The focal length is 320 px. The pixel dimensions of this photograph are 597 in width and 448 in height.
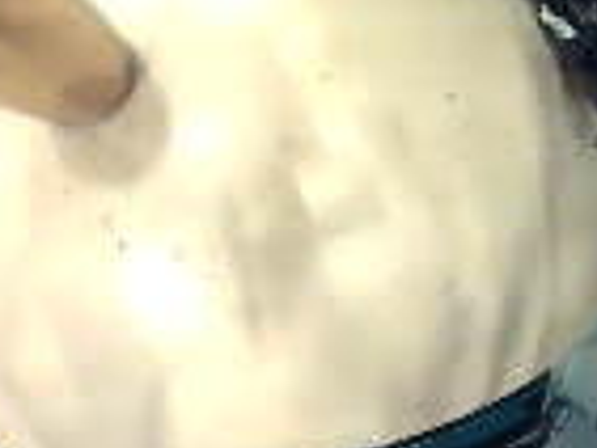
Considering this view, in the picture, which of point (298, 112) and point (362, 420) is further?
point (362, 420)

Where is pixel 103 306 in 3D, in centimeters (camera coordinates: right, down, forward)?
(-17.2, 7.8, 24.8)

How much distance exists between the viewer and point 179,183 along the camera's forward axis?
254 millimetres

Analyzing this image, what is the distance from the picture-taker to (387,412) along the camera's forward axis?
312 millimetres

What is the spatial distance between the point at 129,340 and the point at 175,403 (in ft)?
0.268

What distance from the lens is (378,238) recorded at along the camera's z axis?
11.46 inches

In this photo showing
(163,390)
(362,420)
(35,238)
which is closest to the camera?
(35,238)

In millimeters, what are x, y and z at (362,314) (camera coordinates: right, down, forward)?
(59, 76, 295)

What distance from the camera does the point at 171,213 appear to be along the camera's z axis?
0.836 ft

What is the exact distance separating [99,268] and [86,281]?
0.020 meters

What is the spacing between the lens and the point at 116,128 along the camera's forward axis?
239 millimetres

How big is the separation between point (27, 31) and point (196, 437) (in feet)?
1.202

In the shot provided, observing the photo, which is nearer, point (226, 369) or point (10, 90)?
point (10, 90)

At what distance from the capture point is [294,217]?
0.903ft

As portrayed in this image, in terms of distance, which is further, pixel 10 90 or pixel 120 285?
pixel 120 285

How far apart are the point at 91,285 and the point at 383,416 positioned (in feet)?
1.049

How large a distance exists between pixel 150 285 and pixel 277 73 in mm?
212

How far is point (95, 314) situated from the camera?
0.247 metres

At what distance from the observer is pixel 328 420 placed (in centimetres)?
30.1

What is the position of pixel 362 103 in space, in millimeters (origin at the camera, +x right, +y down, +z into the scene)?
(59, -98, 280)

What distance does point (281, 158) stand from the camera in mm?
269

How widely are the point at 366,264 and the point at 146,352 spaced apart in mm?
213

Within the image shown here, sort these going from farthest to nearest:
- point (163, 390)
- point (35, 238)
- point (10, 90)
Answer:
point (163, 390), point (35, 238), point (10, 90)
